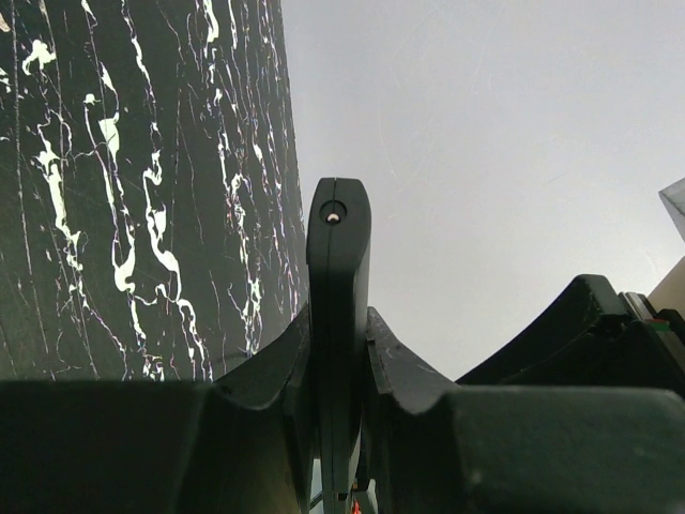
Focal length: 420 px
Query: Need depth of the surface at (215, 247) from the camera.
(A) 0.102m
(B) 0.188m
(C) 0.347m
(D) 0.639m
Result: C
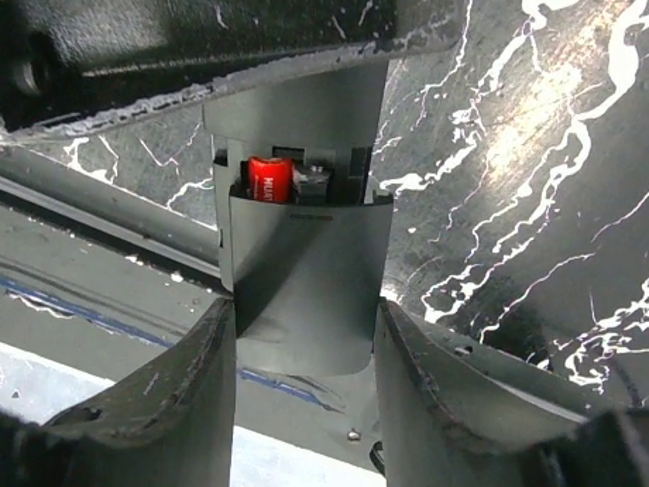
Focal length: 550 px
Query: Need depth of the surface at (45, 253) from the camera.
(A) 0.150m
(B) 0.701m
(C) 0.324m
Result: C
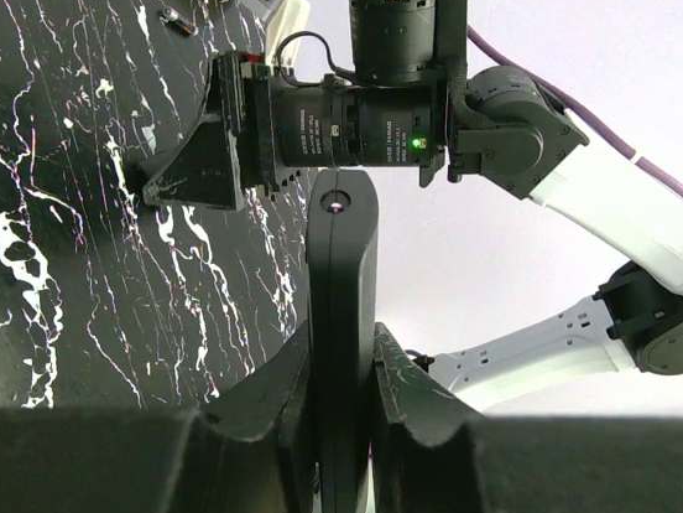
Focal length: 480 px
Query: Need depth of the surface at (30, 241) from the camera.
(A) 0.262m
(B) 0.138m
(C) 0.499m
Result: A
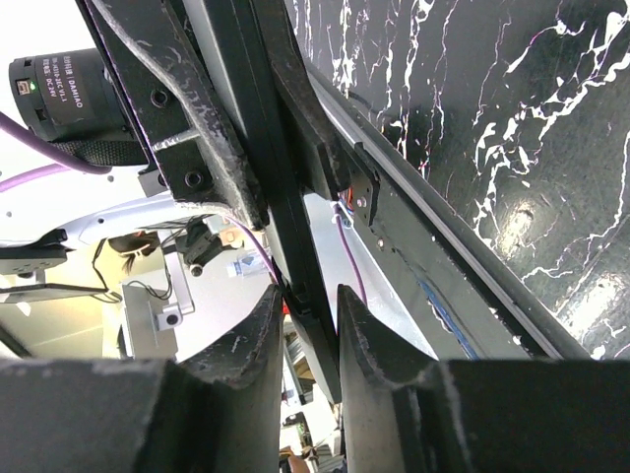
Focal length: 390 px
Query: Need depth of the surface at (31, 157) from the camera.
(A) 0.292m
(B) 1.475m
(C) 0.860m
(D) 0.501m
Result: A
